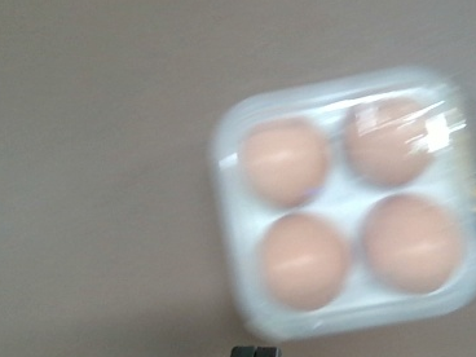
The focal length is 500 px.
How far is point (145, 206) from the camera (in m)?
0.254
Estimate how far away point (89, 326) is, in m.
0.255
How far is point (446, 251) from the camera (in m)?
0.201
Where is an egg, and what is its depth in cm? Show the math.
Position in the image: (414, 245)
Opposite edges: (364, 220), (457, 266)
Size in pixels = √((457 - 364)² + (266 - 220)²) = 104 px
Physical size ≈ 4.2 cm
Distance from the camera = focal length · physical size / size in pixels = 500 · 4.2 / 104 = 20.2 cm
